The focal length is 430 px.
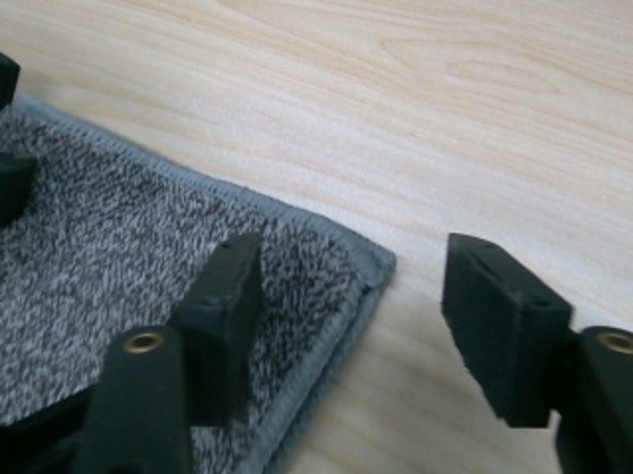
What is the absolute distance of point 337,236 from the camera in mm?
121

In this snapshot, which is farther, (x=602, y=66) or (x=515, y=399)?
(x=602, y=66)

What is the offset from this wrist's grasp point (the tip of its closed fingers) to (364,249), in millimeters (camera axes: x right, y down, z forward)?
(5, -3, 12)

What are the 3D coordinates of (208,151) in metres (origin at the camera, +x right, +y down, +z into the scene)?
(-0.038, -0.030, 0.152)

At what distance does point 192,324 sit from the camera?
0.223 feet

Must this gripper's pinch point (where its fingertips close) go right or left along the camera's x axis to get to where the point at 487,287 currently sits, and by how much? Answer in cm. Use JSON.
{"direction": "right", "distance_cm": 2.2}

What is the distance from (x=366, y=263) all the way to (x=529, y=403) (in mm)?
57

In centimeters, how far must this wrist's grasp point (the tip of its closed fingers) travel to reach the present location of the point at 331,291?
1.0

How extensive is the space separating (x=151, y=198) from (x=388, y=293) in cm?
7.8

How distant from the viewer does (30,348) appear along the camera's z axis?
4.59 inches

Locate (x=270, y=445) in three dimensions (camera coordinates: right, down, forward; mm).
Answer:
(-11, 51, 104)

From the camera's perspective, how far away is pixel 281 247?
0.110m

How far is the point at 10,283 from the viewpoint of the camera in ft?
0.416

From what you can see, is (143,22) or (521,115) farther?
(143,22)

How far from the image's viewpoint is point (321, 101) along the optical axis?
0.504 ft

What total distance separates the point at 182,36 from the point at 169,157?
0.058 m

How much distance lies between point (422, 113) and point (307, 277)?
7.4cm

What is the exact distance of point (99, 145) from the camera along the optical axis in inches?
5.49

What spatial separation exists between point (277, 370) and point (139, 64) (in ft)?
0.448

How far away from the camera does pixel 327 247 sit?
0.119 m

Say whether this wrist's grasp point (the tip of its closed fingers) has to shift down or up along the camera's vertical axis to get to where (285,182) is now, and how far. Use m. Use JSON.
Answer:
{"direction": "up", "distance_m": 0.024}

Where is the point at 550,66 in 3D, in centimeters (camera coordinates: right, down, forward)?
(8.1, -5.9, 14.7)

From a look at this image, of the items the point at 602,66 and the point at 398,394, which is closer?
the point at 398,394

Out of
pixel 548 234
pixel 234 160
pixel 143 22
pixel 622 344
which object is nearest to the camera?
pixel 622 344

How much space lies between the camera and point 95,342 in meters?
0.098

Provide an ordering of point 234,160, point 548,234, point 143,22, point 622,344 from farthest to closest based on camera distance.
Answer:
1. point 143,22
2. point 234,160
3. point 548,234
4. point 622,344
